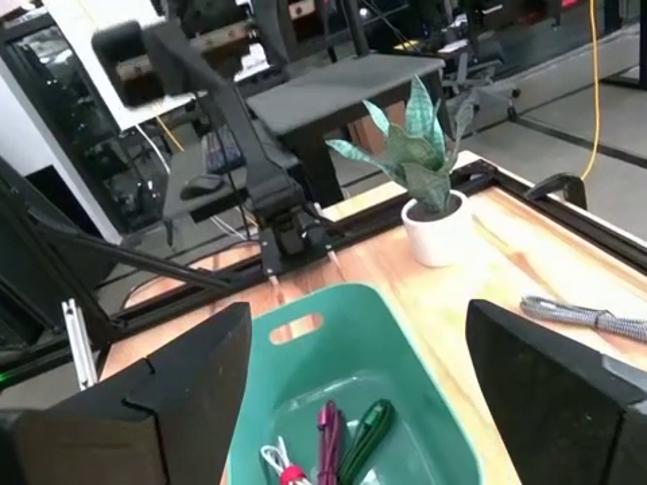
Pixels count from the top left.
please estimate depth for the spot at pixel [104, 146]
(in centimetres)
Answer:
~338.4 centimetres
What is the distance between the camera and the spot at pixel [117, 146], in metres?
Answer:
~3.399 metres
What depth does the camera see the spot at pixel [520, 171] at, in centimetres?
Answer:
~250.7 centimetres
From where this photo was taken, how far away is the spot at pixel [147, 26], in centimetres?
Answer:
~33.2 centimetres
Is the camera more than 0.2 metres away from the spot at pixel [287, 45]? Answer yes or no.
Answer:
yes
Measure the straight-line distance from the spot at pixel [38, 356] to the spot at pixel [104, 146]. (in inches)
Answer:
~119.3 inches
